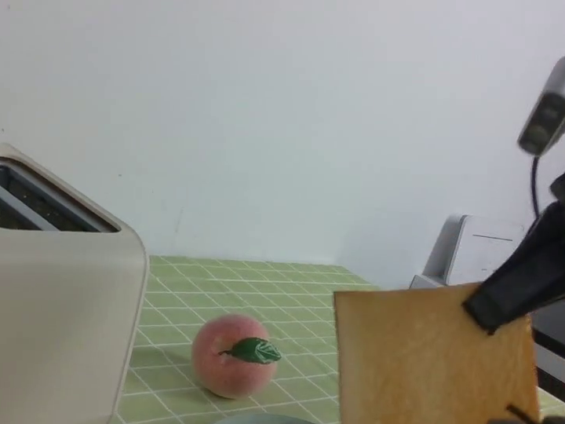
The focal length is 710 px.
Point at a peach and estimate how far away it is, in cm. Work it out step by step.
Position in the image: (236, 356)
Edge pixels: (212, 319), (254, 392)
Size in pixels = sqrt((254 - 212)^2 + (392 - 319)^2) = 84 px
Physical size: about 7.5 cm
Distance from the camera = focal length * physical size / size in pixels = 710 * 7.5 / 84 = 63.4 cm
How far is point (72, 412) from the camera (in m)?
0.467
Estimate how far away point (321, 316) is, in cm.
94.1
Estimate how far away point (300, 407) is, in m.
0.684
